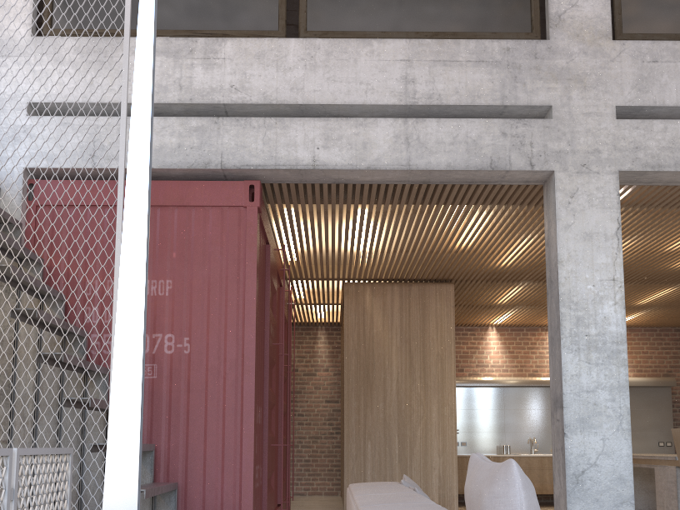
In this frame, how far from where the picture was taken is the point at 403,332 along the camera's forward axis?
31.8 feet

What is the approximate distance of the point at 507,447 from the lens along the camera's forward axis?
1248cm

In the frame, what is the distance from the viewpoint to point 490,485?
1956 mm

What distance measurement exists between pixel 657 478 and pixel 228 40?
241 inches

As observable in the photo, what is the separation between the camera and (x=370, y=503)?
283 centimetres

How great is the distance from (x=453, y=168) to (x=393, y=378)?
4.14m

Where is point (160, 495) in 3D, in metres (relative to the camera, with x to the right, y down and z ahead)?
(-1.38, 1.83, 5.42)

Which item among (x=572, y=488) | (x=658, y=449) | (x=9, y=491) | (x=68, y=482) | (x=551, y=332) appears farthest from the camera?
(x=658, y=449)

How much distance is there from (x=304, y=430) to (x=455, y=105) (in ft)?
27.6

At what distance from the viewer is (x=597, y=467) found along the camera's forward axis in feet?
18.0

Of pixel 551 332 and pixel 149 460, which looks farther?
pixel 551 332

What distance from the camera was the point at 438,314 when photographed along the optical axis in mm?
9754

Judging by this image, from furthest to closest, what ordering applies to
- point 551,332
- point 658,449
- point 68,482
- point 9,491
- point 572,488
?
1. point 658,449
2. point 551,332
3. point 572,488
4. point 68,482
5. point 9,491

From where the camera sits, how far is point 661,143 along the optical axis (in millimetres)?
6172

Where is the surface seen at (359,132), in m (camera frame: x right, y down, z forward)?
(0.16, -0.99, 6.18)

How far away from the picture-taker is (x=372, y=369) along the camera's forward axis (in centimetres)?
956

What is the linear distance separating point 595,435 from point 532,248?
10.6ft

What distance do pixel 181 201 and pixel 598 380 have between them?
12.0 feet

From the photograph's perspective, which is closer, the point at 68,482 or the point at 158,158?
the point at 68,482

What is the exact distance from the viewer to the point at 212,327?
5870 mm

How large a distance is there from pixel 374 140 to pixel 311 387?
26.4 ft

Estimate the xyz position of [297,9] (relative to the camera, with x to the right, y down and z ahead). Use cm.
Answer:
(-36, -206, 655)

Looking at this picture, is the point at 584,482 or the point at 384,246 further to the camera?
the point at 384,246
